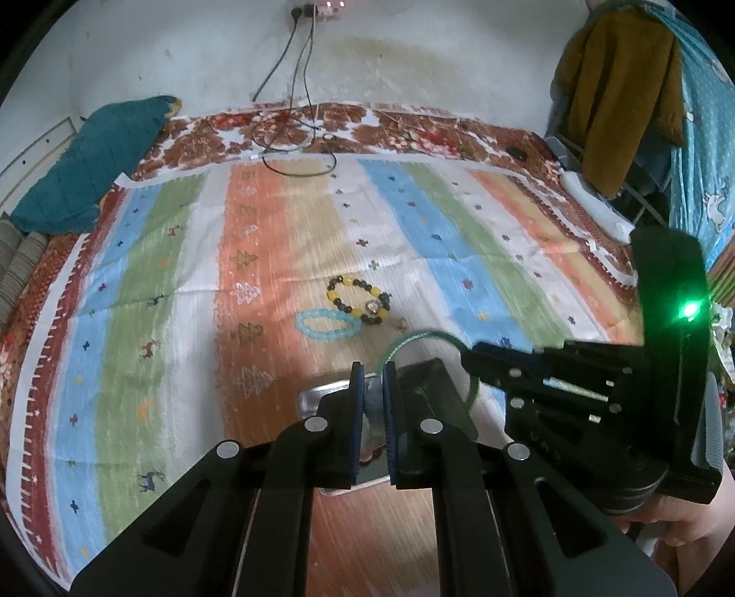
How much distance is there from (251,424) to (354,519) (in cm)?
13.2

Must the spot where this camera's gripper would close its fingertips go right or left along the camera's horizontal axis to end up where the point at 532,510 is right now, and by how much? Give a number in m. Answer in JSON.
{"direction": "right", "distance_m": 0.034}

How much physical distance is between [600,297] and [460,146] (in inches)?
26.29

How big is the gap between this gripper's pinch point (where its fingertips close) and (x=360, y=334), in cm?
20.9

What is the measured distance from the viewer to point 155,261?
348 millimetres

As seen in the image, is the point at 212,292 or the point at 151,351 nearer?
the point at 151,351

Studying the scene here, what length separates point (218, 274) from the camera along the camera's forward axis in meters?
0.352

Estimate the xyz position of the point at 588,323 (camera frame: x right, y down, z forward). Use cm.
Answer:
(41.0, 3.9, 42.1)

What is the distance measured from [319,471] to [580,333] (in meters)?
0.510

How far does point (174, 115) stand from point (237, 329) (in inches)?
35.84

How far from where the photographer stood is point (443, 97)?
0.860 m

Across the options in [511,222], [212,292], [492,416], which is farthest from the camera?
[511,222]

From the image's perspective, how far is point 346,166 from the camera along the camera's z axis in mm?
616

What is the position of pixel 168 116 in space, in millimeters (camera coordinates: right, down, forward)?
(-686, -628, 604)

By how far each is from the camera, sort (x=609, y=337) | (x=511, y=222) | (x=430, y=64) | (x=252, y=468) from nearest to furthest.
1. (x=252, y=468)
2. (x=609, y=337)
3. (x=511, y=222)
4. (x=430, y=64)

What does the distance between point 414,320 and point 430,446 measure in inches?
11.74

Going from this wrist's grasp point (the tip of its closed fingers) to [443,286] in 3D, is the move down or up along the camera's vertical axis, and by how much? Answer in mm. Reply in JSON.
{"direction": "up", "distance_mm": 59}

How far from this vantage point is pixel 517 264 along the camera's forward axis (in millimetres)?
489

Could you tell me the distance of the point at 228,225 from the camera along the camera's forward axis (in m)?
0.420

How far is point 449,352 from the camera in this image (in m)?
0.329

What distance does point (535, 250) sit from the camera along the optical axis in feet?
1.770

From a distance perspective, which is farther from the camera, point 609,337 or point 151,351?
point 609,337

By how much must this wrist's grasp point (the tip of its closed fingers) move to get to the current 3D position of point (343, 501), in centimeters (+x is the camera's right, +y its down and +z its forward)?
(-2.6, 14.6, 8.1)

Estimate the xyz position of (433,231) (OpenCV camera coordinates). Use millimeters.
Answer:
(112, -131, 496)

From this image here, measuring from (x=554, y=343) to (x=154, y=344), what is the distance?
56.5 centimetres

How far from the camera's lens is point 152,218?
1.340 feet
